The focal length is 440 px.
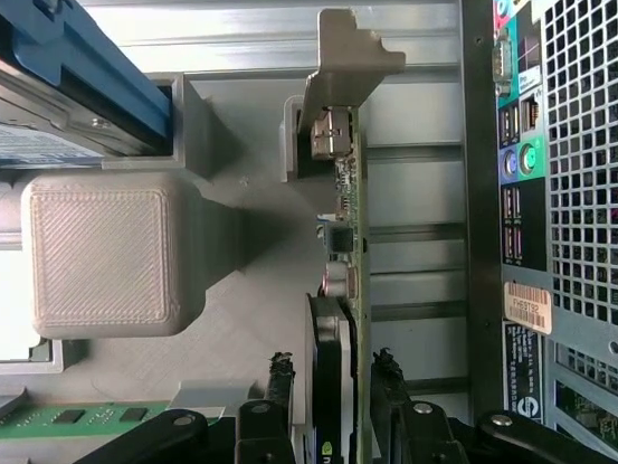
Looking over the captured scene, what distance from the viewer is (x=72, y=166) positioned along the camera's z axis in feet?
0.653

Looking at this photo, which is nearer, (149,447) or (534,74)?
(149,447)

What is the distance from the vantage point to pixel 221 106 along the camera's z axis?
0.217 m

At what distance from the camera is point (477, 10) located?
202mm

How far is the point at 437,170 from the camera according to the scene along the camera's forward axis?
8.68 inches

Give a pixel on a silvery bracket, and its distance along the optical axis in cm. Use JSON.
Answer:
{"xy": [348, 51], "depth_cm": 9.4}

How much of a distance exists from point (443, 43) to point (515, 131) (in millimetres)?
65

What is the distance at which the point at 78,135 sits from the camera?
0.143 meters

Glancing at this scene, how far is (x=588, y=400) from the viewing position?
173 millimetres

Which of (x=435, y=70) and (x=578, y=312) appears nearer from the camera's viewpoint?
(x=578, y=312)

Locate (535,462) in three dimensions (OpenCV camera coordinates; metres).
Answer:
(0.046, 0.047, 0.087)

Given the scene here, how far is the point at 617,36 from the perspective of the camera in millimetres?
129

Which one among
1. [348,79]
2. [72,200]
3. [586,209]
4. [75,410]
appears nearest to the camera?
[72,200]

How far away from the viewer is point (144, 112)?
0.151 metres

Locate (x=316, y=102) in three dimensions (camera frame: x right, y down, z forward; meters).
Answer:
(0.002, -0.036, 0.123)

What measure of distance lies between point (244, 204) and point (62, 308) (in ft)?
0.474

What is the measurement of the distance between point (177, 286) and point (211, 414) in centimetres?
13.4

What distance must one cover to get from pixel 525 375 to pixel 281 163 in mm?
155

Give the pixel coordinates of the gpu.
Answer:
(345, 201)
